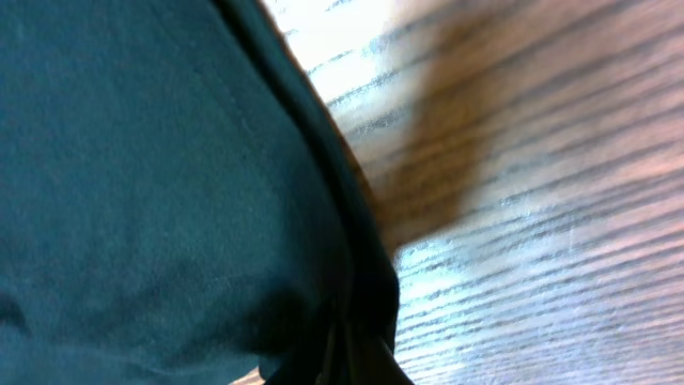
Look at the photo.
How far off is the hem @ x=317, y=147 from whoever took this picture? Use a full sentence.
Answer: The z-distance from the camera to the hem @ x=317, y=147 is 9.2 centimetres.
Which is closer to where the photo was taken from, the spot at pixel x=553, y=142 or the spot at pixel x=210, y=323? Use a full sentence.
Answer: Looking at the spot at pixel x=553, y=142 and the spot at pixel x=210, y=323, what sits nearer the lens is the spot at pixel x=553, y=142.
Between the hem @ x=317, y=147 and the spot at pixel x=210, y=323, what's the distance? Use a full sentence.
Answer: The actual distance between the hem @ x=317, y=147 and the spot at pixel x=210, y=323 is close to 7.5 centimetres.
